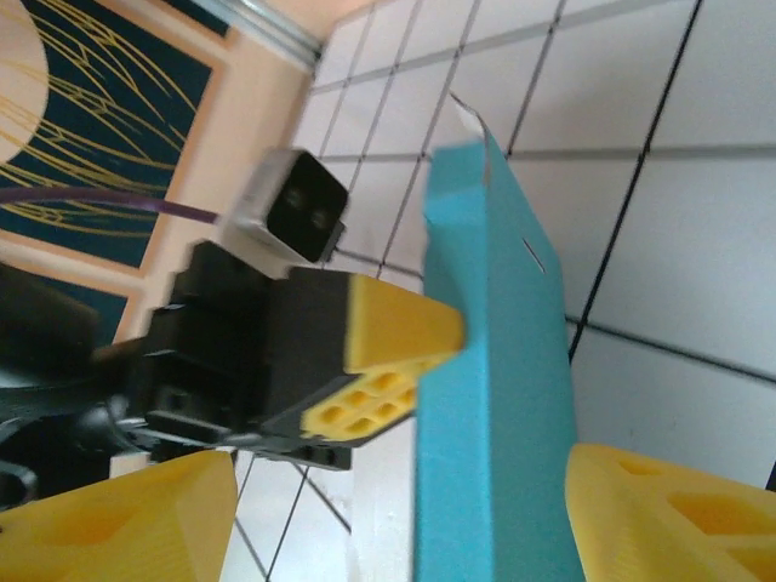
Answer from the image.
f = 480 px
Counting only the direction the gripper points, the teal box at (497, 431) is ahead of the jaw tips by 0.04 metres.
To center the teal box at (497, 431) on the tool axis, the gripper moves 0.03 metres to the right and 0.03 metres down.
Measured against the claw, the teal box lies right.
